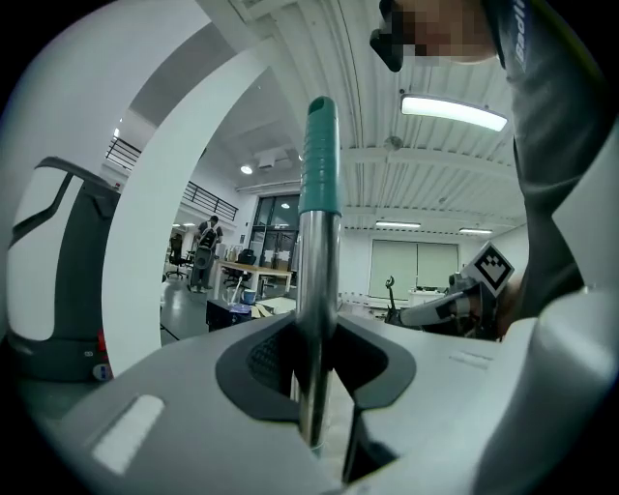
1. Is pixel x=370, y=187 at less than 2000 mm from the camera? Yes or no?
no
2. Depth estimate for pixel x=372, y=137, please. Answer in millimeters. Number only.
1607
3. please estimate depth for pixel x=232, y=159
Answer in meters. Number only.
5.609
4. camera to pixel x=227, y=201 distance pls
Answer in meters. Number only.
6.867
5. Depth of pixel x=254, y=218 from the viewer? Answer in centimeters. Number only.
742.1
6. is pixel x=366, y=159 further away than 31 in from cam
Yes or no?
yes
